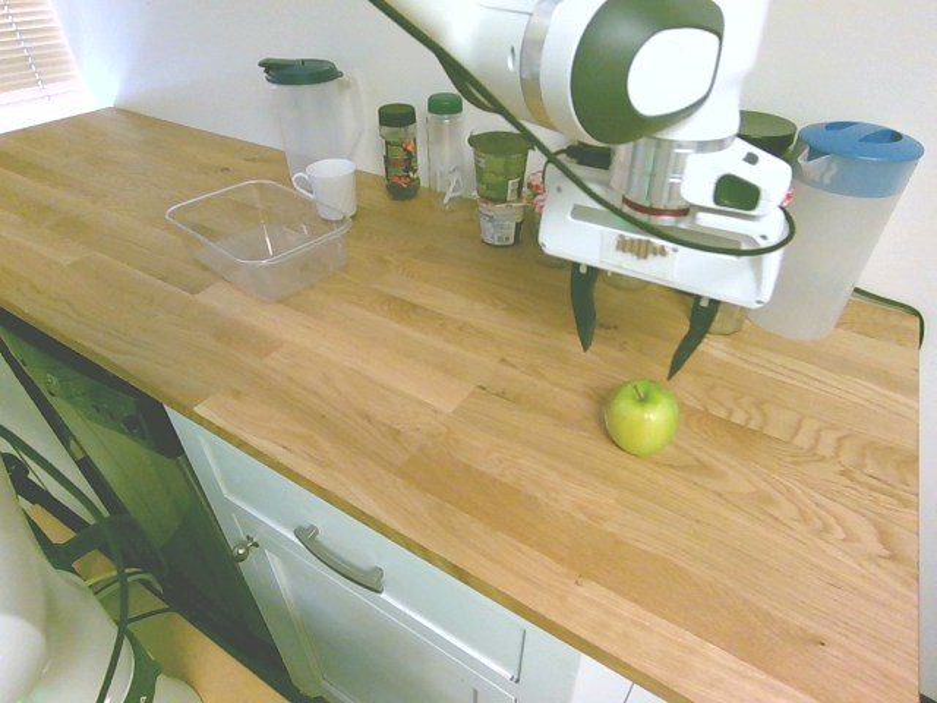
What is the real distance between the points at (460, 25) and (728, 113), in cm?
19.0
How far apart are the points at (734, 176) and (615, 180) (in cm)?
8.5
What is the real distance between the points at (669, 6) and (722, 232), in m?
0.179
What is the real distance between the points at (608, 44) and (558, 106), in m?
0.043
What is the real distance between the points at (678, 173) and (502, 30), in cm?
15.5
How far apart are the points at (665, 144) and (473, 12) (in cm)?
15.5
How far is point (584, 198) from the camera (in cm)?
48.1
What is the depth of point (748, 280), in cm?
43.7
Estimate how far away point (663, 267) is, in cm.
47.1
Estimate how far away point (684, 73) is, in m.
0.329
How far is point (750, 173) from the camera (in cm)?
39.5
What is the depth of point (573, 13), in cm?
31.3
